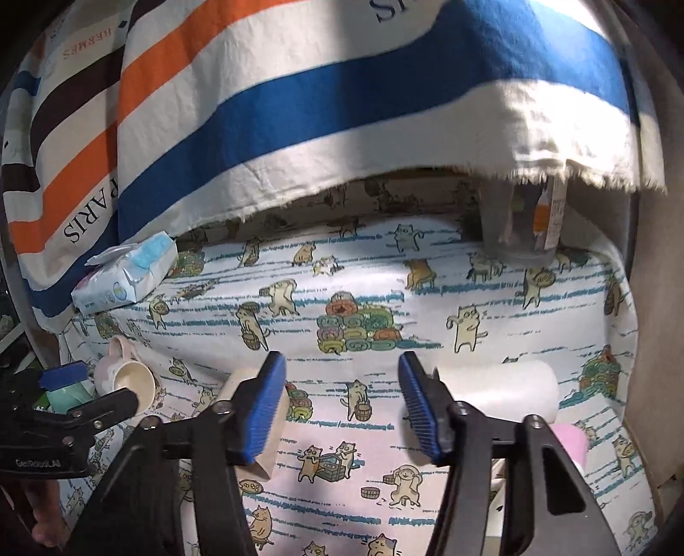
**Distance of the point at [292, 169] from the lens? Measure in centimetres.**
It's 20.2 cm away.

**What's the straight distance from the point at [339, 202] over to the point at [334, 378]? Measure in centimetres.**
About 22.0 cm.

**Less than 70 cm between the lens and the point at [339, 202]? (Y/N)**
Y

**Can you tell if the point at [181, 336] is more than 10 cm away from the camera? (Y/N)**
Y

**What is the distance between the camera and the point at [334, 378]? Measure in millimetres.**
The camera is 255 mm from the point at [334, 378].

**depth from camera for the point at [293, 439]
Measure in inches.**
It's 9.4 in away.

